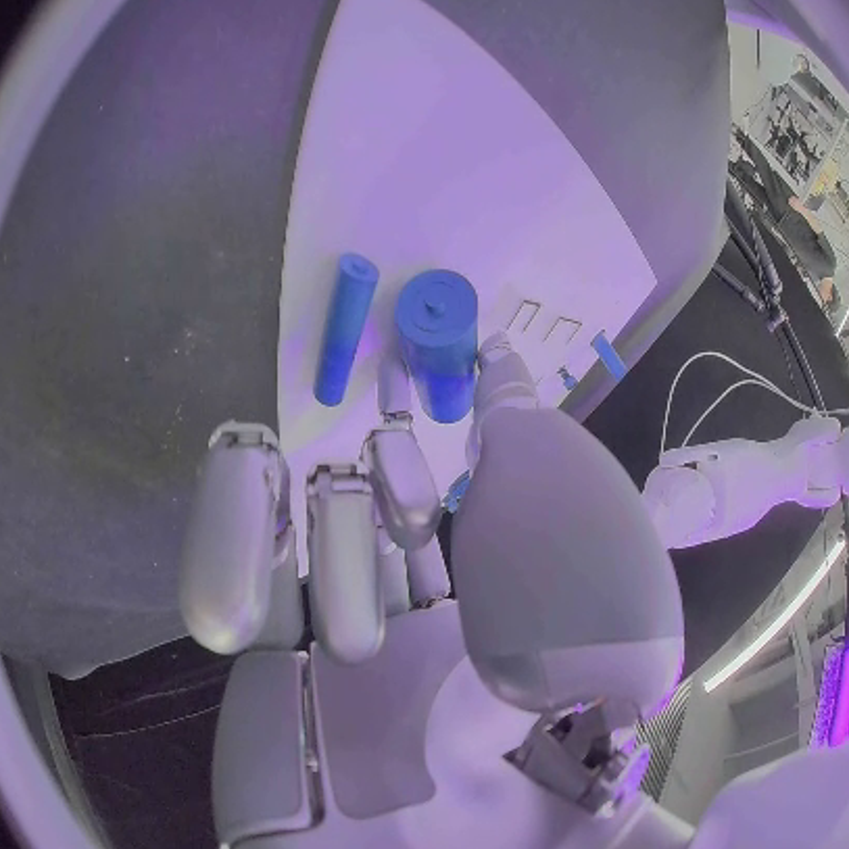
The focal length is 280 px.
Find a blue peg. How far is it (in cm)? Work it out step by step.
Location: (347, 324)
Endpoints: (327, 406), (361, 257)
Span in the image = sqrt((361 - 327)^2 + (406 - 257)^2) = 153 px
Real span ≈ 4.9 cm
Distance = focal length * real span / span in the image = 280 * 4.9 / 153 = 9.0 cm
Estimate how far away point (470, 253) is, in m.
0.114
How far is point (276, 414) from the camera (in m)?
0.118
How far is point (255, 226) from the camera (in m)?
0.062
